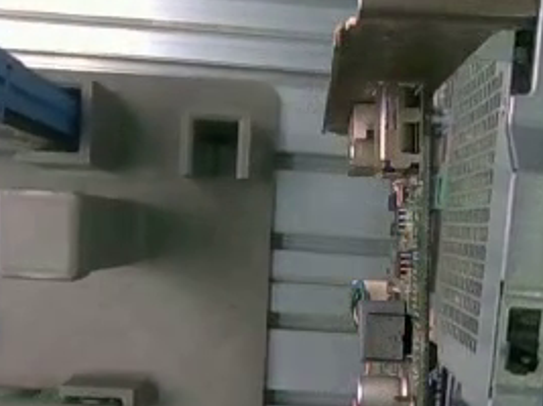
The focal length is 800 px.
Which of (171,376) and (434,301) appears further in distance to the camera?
(171,376)

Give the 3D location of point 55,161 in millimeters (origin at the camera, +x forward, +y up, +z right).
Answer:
(367, 17, -94)

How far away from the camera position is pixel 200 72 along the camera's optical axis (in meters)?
0.408

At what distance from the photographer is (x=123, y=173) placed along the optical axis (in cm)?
40.3

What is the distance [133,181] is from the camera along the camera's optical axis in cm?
40.3

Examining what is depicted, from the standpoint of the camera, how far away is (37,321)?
1.318 ft

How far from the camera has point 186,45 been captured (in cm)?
40.9

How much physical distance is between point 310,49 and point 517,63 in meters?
0.170

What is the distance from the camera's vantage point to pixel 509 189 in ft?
0.761

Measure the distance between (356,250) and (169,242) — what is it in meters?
0.093

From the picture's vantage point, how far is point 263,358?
0.397m

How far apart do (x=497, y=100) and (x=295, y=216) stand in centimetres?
16.1

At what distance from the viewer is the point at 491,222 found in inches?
9.88

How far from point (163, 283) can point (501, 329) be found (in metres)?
0.209

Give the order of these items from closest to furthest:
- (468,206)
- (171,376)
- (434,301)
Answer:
1. (468,206)
2. (434,301)
3. (171,376)

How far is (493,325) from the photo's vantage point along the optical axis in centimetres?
23.4

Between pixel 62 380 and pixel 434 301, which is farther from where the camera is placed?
pixel 62 380

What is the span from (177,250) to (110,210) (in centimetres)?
7.9

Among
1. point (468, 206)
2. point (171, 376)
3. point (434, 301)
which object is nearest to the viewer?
point (468, 206)

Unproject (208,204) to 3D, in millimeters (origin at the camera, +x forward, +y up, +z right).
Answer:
(401, -1, -30)

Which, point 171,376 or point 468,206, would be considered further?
point 171,376

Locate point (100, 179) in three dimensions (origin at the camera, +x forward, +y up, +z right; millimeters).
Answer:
(402, 10, -83)

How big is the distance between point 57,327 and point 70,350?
0.50 inches
